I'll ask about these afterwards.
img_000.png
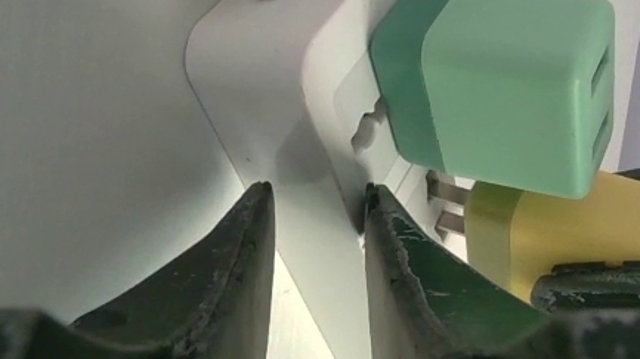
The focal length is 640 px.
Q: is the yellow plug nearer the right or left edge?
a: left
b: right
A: b
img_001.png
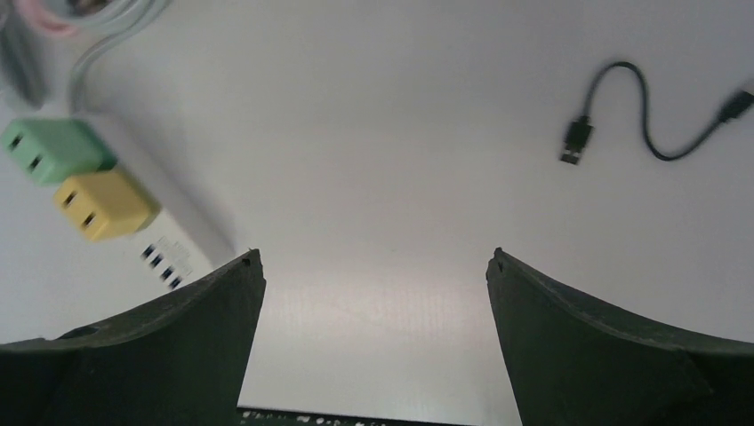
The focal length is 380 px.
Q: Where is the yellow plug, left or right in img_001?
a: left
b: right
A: a
